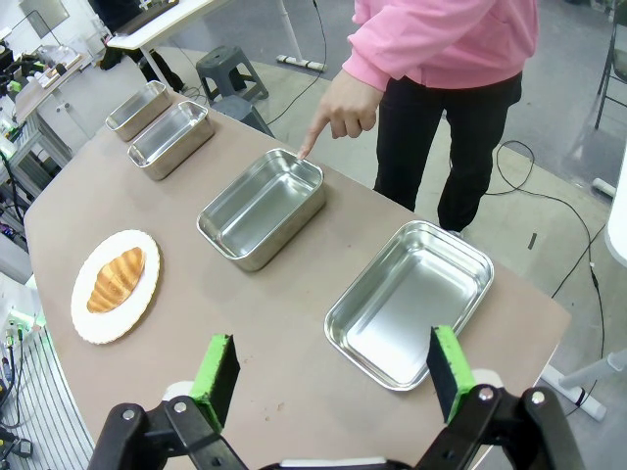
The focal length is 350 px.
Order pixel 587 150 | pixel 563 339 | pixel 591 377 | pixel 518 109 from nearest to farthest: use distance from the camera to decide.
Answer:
1. pixel 591 377
2. pixel 563 339
3. pixel 587 150
4. pixel 518 109

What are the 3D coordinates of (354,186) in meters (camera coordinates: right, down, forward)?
(0.062, -0.086, 0.539)

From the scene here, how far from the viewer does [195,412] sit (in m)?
0.091

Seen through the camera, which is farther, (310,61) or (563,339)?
(310,61)

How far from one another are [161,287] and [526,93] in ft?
7.097

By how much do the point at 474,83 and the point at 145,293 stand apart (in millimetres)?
785

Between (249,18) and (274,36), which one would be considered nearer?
(274,36)

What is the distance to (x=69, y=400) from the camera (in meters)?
0.648

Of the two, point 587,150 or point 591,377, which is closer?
point 591,377

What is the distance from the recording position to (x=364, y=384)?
0.386 m

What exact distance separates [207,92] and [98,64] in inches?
149.51

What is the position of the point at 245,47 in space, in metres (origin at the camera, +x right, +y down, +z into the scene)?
(-0.627, -1.782, 2.852)

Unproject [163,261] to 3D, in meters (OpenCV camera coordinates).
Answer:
(-0.257, 0.033, 0.565)

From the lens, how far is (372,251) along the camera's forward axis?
1.556 feet

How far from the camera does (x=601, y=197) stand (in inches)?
50.00

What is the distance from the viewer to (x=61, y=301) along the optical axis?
1.949 ft

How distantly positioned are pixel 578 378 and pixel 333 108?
102.0 cm

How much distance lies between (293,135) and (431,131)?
4.043ft

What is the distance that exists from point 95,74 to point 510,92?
17.504 ft

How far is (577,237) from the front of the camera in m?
1.224

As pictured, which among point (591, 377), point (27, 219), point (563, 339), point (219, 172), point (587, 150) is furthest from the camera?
point (587, 150)

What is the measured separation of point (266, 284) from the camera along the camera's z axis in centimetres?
49.0

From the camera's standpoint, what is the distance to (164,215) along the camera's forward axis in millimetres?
623
